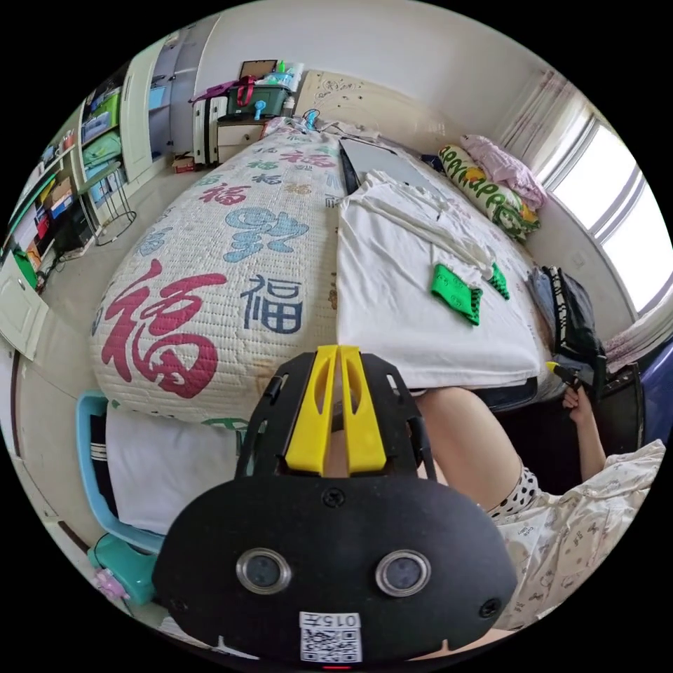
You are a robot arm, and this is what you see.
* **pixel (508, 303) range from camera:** 19.2 inches
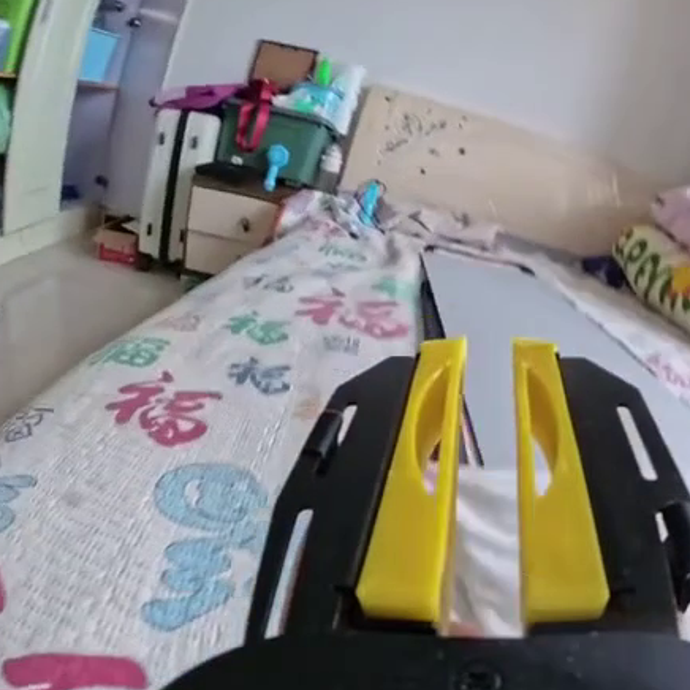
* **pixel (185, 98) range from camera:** 86.8 inches
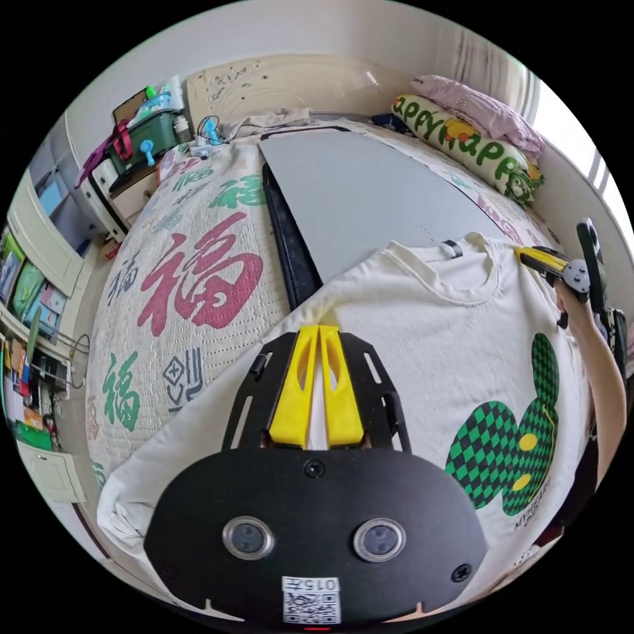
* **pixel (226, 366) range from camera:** 9.1 inches
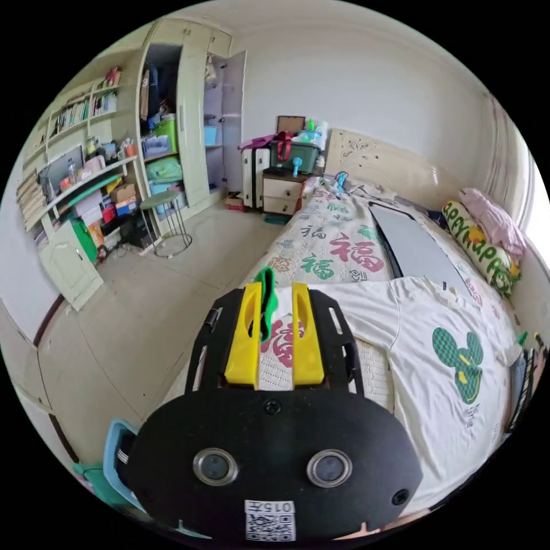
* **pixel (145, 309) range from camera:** 43.4 inches
